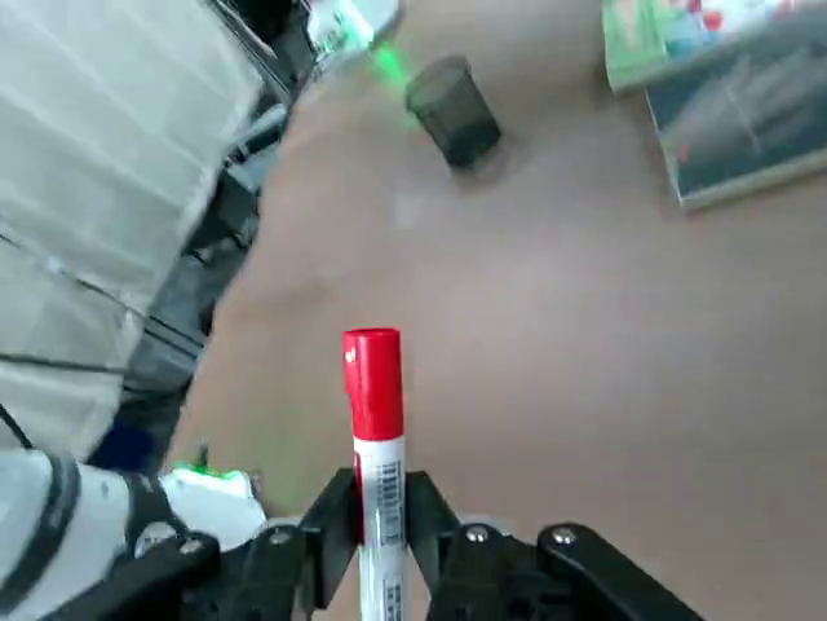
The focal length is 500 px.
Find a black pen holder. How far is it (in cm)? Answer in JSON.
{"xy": [452, 114], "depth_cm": 59.1}
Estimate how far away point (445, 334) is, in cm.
51.6
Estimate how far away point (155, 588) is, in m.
0.093
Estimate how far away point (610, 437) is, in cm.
37.3
